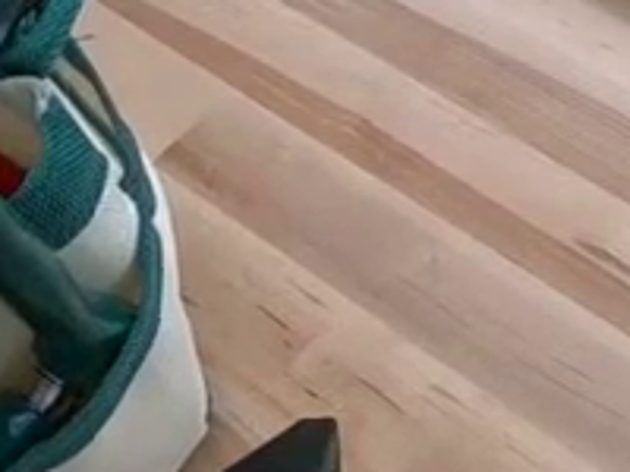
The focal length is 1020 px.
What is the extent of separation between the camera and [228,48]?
0.41m

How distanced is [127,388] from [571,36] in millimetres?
245

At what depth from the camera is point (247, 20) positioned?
414mm

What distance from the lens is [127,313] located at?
0.731 ft

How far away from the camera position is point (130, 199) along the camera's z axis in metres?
0.23

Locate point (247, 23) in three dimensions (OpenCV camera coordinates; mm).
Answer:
(-25, -83, 414)

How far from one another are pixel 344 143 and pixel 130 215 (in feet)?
0.52

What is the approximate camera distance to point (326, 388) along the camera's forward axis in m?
0.32

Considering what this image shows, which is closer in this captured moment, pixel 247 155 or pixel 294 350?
pixel 294 350

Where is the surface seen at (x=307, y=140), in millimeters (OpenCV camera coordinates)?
(-1, -35, 378)

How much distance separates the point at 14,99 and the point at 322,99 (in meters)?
0.19

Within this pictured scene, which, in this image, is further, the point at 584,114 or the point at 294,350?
the point at 584,114

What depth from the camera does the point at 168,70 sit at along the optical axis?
405 mm

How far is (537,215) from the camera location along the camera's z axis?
0.35 m

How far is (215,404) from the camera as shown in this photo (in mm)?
326

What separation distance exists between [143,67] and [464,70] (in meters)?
0.12

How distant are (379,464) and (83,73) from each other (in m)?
0.14

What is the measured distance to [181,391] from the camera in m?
0.28

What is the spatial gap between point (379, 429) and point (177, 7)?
20.0 centimetres

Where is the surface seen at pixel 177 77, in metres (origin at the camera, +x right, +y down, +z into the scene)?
(-0.050, -0.060, 0.403)
